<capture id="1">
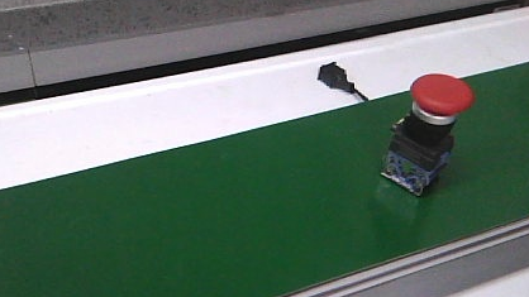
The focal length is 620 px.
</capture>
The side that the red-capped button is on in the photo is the right.
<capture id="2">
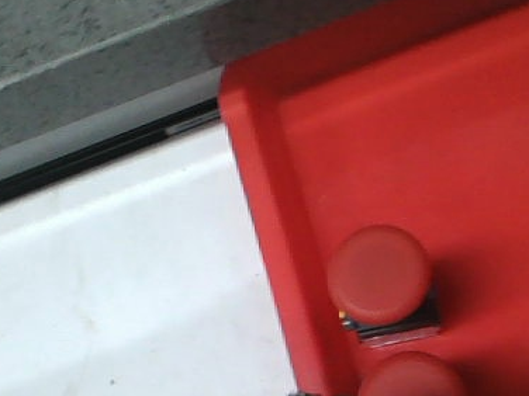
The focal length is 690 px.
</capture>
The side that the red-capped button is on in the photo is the right.
